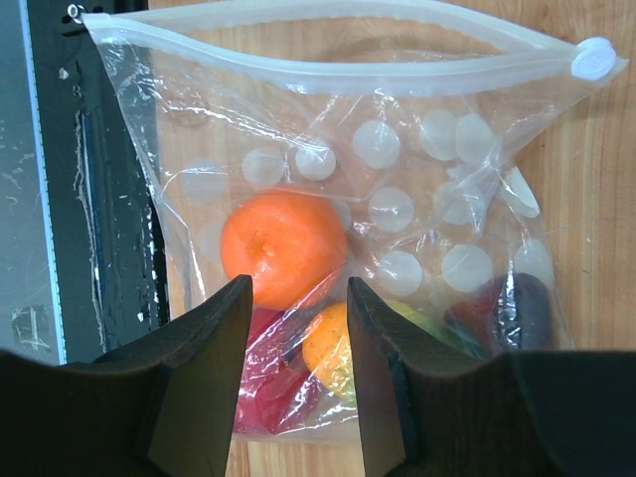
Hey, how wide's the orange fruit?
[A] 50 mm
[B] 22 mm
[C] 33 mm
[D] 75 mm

[D]

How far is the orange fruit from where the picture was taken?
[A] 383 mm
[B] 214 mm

[B]

